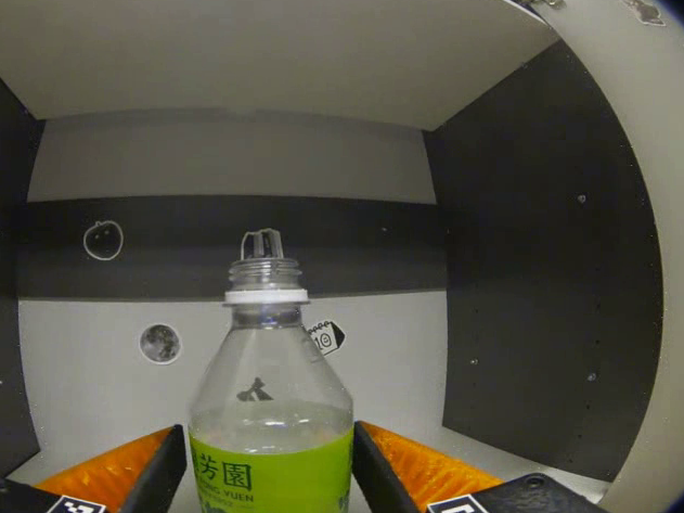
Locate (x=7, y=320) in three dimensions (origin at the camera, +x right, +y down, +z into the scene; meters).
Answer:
(-0.303, 0.063, 0.206)

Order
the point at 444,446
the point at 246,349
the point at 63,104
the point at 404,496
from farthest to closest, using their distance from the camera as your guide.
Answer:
1. the point at 444,446
2. the point at 63,104
3. the point at 246,349
4. the point at 404,496

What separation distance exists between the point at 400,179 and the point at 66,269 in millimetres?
378

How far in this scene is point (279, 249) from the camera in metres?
0.335

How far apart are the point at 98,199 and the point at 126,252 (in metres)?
0.069

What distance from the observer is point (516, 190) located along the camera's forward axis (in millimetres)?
304

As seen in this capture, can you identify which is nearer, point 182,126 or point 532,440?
point 532,440

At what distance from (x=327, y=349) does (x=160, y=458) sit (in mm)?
258

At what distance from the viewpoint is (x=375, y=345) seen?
1.223 feet

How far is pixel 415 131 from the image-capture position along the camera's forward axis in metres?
0.430

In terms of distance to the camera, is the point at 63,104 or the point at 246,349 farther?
the point at 63,104

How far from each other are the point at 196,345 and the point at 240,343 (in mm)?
210

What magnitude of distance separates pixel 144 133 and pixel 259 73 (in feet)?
0.447

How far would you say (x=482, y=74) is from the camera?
29.0 centimetres

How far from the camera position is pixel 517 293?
307 mm

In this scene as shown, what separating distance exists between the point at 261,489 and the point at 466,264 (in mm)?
342

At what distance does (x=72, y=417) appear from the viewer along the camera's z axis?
0.779ft

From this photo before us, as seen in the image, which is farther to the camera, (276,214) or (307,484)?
(276,214)

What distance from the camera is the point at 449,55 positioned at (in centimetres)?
26.5

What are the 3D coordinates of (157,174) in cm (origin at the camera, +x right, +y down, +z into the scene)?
(-17.5, -9.5, 30.0)

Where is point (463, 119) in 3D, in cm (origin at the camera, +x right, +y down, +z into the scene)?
(14.8, -18.0, 36.4)

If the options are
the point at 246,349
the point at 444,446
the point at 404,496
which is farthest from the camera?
the point at 444,446

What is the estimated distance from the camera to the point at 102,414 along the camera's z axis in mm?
252
